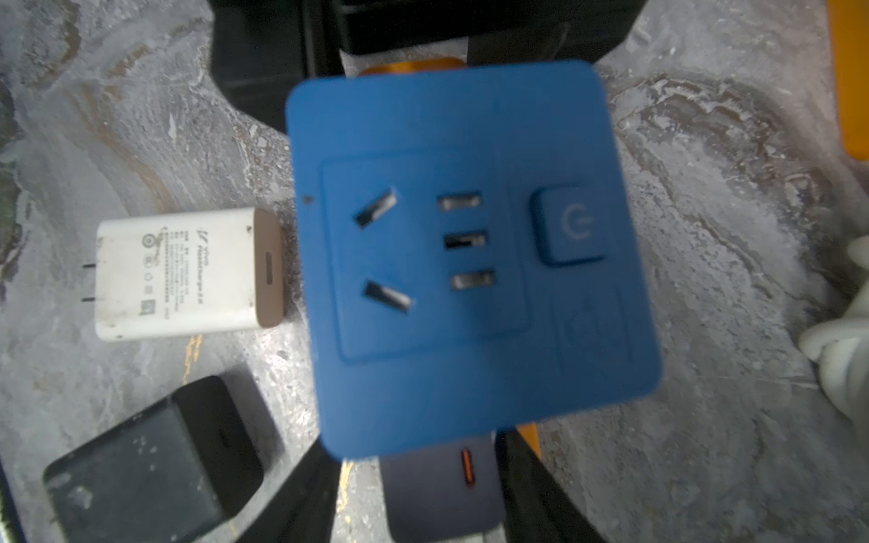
<question>To line the hand up with the white plug seen at (188, 270), how far left or right, and how far up or down, in centimetres? No need to be exact. Digits only. Positive means right and up.</question>
<answer>-9, +4</answer>
<question>How far must I push the gripper forward so the fingertips line up with the white plug seen at (188, 270), in centimetres? No need to be exact. Digits only.</question>
<answer>4</answer>
